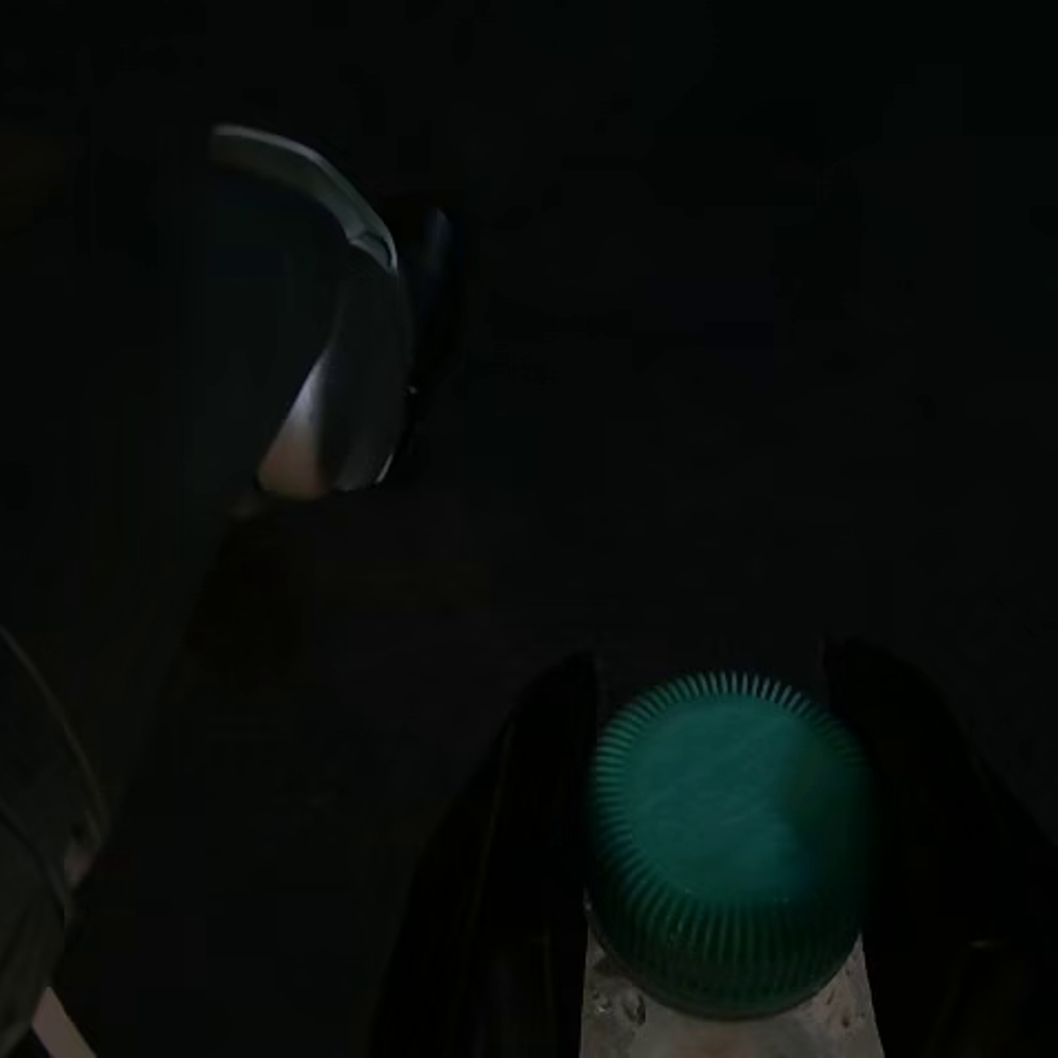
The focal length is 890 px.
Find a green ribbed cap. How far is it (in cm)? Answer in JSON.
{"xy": [728, 797], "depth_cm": 8.0}
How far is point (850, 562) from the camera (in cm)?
60.0
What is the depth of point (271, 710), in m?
0.576
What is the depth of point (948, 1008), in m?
0.069
